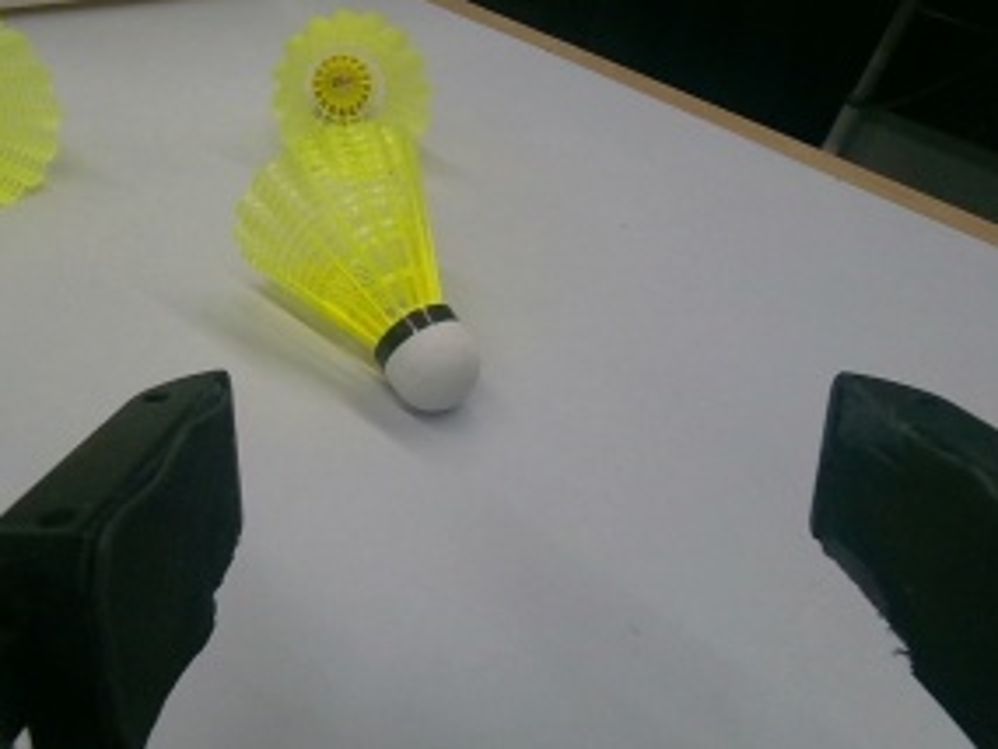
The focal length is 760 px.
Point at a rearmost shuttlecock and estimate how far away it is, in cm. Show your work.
Location: (351, 71)
Edges: (277, 78), (424, 73)
Apparent size = sqrt((424 - 277)^2 + (78 - 73)^2) = 147 px
Actual size ≈ 5.9 cm
Distance from the camera = focal length * actual size / apparent size = 760 * 5.9 / 147 = 30.5 cm
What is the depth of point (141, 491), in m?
0.07
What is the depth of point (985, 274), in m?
0.37
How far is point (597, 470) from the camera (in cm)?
21.8
